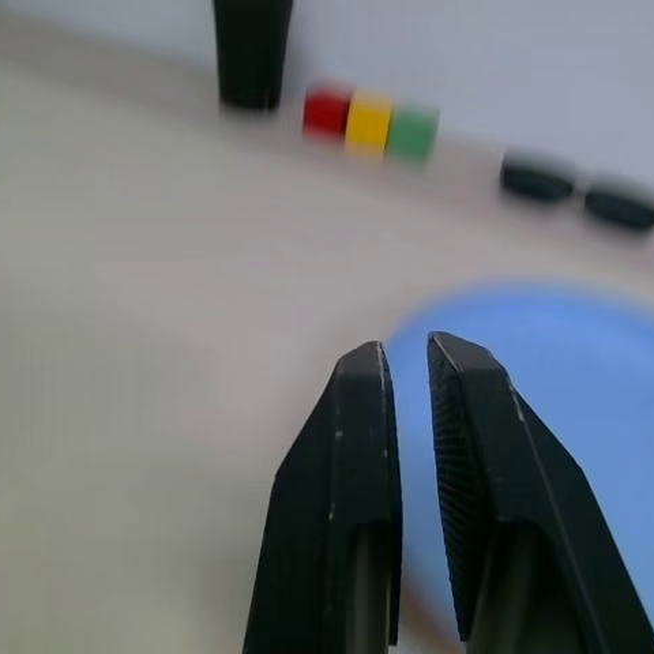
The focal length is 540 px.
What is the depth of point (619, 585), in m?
0.056
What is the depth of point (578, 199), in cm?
49.7
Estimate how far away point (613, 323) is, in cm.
27.4
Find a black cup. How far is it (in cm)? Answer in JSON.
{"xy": [245, 87], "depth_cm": 53.7}
